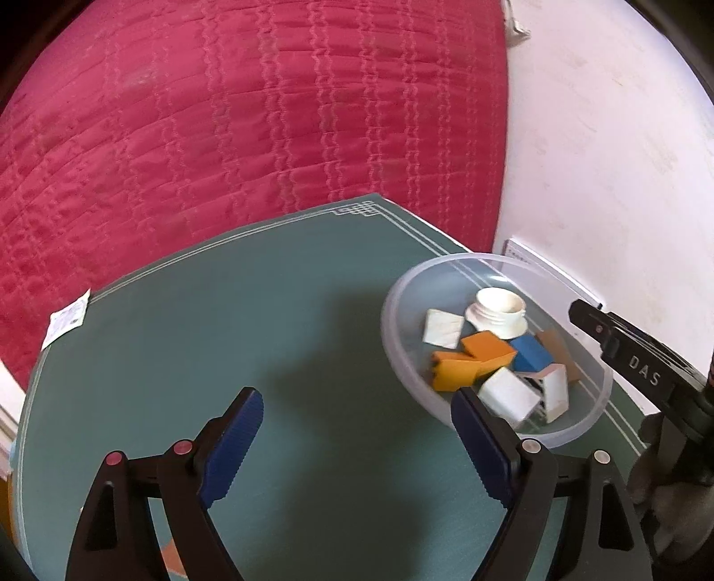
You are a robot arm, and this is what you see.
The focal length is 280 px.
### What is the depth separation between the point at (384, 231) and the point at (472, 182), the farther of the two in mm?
About 263 millimetres further away.

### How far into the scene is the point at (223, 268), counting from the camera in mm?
It's 362 millimetres away.

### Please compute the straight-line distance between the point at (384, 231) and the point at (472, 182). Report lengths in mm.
About 460 millimetres, straight-line.

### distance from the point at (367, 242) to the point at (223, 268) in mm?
Roughly 214 millimetres in a straight line.

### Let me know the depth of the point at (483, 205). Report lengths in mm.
About 744 millimetres.

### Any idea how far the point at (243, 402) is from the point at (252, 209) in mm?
Somewhere around 480 millimetres.

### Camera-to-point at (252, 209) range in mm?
That's 481 millimetres.

